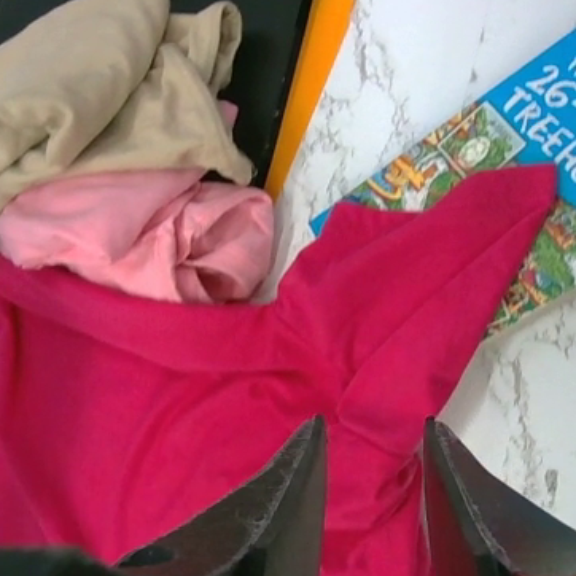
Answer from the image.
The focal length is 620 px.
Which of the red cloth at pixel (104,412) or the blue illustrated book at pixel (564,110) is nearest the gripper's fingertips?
The blue illustrated book.

